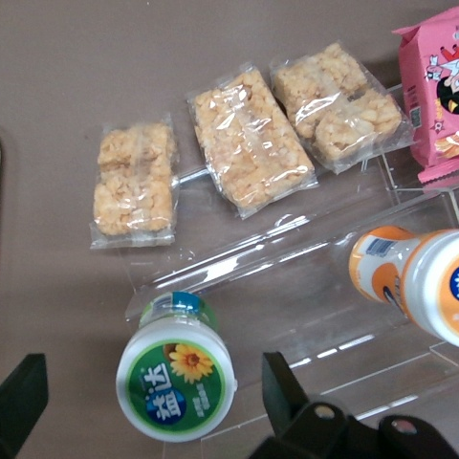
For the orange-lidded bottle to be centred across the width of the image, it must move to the left.
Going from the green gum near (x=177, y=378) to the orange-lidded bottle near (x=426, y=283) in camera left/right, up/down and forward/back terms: 11.2 cm to the right, 4.2 cm up and 0.0 cm back.
